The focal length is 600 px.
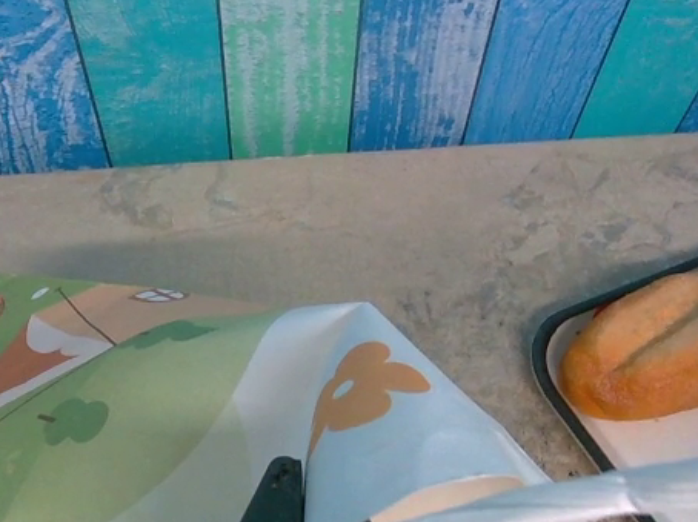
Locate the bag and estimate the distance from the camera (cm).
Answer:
[422, 433], 9.0 cm

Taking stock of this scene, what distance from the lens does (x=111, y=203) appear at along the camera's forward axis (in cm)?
41.8

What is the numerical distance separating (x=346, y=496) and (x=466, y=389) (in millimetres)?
281

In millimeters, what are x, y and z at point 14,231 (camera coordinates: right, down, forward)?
(-230, -21, 394)

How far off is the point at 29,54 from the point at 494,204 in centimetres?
33.7

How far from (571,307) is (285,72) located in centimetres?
25.1

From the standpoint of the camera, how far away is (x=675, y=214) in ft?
1.488

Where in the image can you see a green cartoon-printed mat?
[37, 479]

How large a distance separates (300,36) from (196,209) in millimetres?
140

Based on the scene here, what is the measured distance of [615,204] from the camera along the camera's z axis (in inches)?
17.92

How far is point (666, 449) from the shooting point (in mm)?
328

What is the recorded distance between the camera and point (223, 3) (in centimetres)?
38.8

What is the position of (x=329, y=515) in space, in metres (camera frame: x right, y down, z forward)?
(-0.002, 0.031, 0.071)

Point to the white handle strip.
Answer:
(575, 502)

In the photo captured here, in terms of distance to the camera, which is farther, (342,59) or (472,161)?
(472,161)

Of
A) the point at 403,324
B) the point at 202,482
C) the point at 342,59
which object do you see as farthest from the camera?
the point at 342,59

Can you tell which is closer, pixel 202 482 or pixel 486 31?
pixel 202 482

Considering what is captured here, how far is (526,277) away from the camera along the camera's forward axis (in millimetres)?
404

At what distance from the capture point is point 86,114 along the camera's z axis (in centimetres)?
42.6

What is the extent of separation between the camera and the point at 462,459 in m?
0.085
